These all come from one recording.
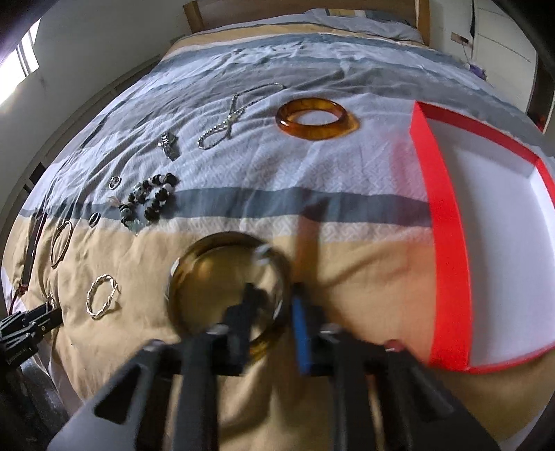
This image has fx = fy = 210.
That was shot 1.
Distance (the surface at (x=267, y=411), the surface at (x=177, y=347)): 50 millimeters
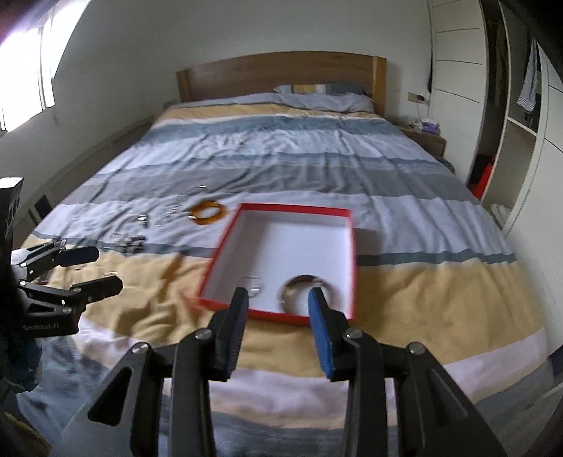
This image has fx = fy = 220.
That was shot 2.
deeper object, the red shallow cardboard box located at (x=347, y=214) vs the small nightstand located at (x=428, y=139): the small nightstand
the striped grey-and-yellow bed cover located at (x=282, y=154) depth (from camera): 677 millimeters
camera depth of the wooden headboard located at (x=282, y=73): 1413 millimeters
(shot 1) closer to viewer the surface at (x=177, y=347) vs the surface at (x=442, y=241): the surface at (x=177, y=347)
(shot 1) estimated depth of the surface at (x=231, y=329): 76 millimeters
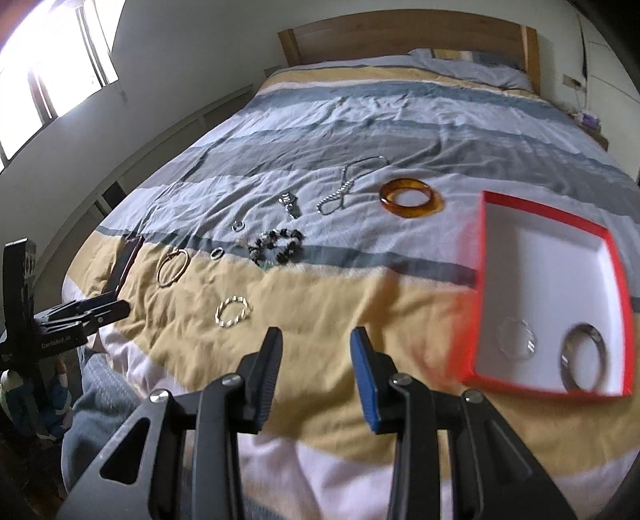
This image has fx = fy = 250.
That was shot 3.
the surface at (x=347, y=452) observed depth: 142 millimeters
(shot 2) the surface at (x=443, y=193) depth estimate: 447 millimeters
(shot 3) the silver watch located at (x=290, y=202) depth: 354 millimeters
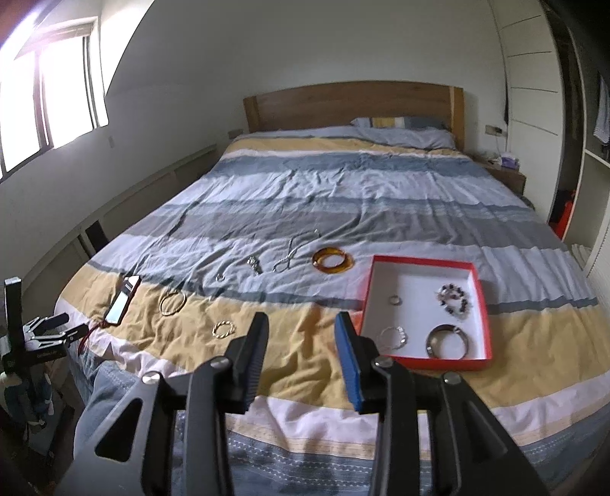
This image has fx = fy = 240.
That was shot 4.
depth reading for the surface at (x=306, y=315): 377 millimeters
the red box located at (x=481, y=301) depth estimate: 299 millimeters
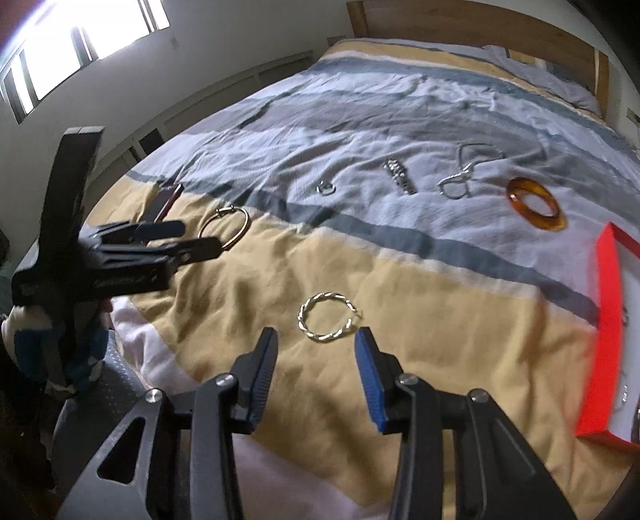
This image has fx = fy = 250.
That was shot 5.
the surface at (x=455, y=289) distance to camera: 156 millimeters
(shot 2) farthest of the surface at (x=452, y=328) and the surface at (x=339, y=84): the surface at (x=339, y=84)
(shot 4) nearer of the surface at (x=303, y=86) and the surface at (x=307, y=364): the surface at (x=307, y=364)
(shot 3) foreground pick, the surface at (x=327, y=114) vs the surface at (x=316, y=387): the surface at (x=316, y=387)
